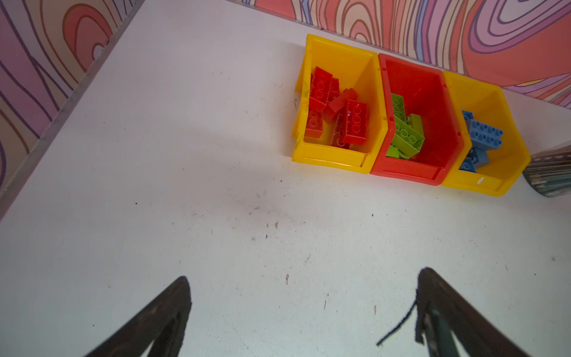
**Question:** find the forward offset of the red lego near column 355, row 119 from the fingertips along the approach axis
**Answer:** 250 mm

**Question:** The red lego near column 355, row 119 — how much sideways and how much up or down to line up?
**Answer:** Right: 111 mm, up: 21 mm

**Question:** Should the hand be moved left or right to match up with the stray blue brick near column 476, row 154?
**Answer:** Right

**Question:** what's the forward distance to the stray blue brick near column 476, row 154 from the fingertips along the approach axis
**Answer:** 264 mm

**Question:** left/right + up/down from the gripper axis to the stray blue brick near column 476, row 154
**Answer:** Right: 338 mm, down: 38 mm

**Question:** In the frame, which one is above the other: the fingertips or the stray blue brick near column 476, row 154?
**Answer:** The stray blue brick near column 476, row 154

